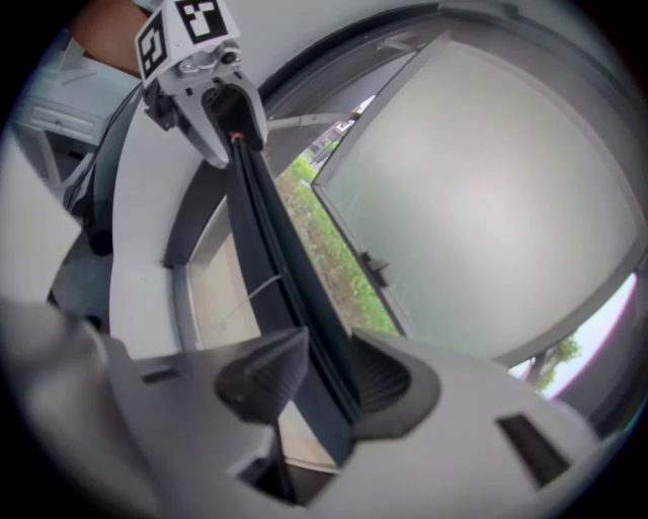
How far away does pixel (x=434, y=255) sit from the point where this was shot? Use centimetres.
roughly 33.2 centimetres
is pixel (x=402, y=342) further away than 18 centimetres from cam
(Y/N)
N
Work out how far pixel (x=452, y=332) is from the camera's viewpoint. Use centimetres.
roughly 30.0 centimetres
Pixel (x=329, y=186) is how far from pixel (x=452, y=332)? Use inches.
roughly 24.4 inches
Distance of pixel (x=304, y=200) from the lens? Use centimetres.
roughly 198.4 centimetres
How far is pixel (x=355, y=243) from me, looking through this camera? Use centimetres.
roughly 46.3 centimetres
